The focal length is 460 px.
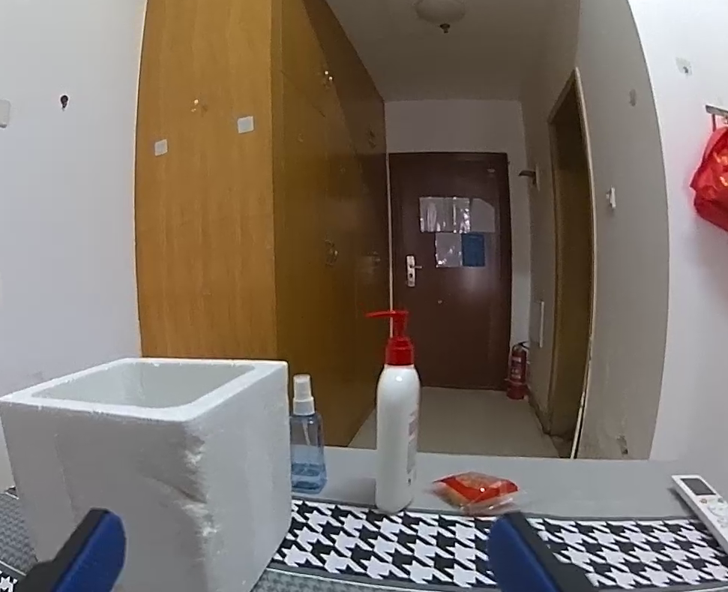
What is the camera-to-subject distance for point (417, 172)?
3922 mm

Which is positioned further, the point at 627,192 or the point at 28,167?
the point at 627,192

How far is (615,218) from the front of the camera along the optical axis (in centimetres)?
165.0

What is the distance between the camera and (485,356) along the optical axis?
3.853 metres

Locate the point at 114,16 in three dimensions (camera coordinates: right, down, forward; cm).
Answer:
(-92.3, -119.1, 140.6)

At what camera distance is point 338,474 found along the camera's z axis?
0.521m

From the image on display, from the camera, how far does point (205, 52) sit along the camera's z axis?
1.542 meters

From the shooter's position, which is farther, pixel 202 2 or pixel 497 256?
pixel 497 256

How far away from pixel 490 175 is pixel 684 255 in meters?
2.788

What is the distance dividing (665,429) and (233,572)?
1405mm

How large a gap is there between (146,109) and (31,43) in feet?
1.961

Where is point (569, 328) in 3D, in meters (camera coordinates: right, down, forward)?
(1.274, 0.151, 2.648)

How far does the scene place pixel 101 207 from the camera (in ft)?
4.737

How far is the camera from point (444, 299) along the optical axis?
391.2cm

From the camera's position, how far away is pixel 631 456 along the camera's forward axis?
1.338 meters

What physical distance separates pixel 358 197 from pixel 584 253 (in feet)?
4.679

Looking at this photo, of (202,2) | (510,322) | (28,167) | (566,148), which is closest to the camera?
(28,167)

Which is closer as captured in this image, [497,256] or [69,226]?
[69,226]

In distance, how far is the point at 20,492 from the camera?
0.827ft

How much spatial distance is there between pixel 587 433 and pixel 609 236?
88.9 centimetres

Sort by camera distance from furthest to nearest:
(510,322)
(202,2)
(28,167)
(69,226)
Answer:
(510,322)
(202,2)
(69,226)
(28,167)

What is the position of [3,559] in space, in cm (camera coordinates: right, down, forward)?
(-32.8, 22.7, 27.0)

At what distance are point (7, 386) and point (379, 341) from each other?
9.102ft
